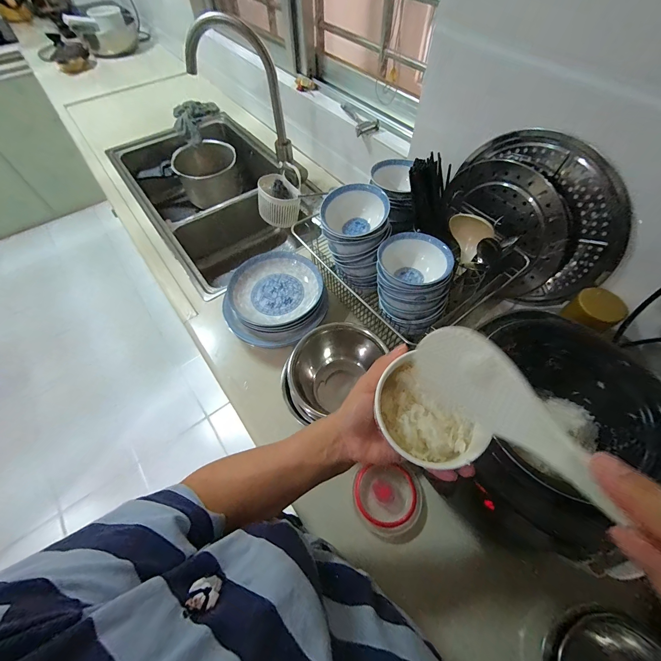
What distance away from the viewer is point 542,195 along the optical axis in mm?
477

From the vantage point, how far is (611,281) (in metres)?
0.465

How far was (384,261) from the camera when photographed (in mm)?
514

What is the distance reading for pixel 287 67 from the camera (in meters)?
0.874

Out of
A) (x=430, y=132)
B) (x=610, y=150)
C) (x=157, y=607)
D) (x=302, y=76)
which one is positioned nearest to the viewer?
(x=157, y=607)

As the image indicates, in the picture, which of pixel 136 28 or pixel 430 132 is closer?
pixel 430 132

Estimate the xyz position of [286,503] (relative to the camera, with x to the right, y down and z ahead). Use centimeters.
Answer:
(-4.5, 17.7, 31.0)

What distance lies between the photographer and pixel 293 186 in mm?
848

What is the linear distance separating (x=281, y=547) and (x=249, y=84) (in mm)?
1511

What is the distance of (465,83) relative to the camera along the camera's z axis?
51.9 cm

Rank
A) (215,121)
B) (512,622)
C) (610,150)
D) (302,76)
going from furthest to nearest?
(215,121) > (302,76) > (610,150) > (512,622)

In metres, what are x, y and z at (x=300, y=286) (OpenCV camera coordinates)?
(-0.060, -0.087, 0.604)

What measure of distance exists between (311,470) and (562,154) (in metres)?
0.545

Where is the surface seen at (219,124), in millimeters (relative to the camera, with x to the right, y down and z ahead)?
(-420, -778, 1146)

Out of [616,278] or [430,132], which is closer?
[616,278]

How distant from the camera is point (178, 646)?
6.37 inches

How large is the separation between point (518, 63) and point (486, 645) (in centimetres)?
81.8

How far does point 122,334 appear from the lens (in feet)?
5.837

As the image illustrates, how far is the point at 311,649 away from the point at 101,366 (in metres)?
2.016

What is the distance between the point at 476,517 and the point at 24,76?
9.484 feet

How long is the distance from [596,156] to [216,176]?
1.108 meters

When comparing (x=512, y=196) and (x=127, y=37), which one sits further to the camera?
(x=127, y=37)

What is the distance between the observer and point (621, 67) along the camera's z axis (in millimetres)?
406
